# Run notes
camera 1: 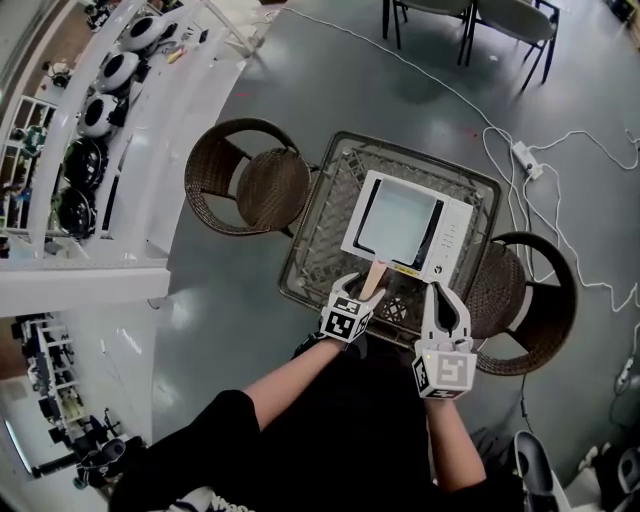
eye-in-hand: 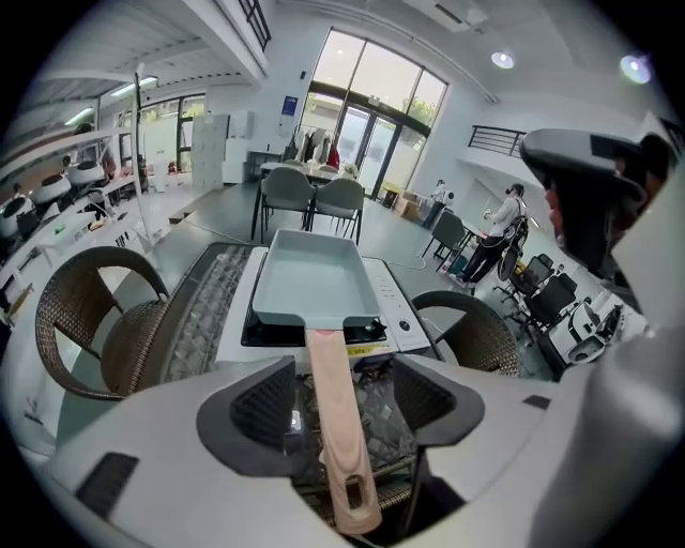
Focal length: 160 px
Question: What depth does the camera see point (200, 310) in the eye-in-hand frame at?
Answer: Maybe 0.28 m.

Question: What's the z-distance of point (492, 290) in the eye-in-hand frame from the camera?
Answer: 2.45 m from the camera.

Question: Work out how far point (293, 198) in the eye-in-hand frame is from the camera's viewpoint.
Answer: Point (293, 198) in the eye-in-hand frame sits about 1.30 m away.

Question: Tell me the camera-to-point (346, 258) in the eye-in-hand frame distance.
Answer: 0.34 m or so.

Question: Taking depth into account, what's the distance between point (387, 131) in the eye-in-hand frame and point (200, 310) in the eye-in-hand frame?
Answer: About 5.57 m apart.

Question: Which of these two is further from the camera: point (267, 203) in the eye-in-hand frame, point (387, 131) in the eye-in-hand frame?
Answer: Point (387, 131) in the eye-in-hand frame.

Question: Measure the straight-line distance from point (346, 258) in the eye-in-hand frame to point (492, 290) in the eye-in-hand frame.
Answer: My estimate is 3.51 m.

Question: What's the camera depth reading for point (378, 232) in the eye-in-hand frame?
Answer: Approximately 2.80 m.

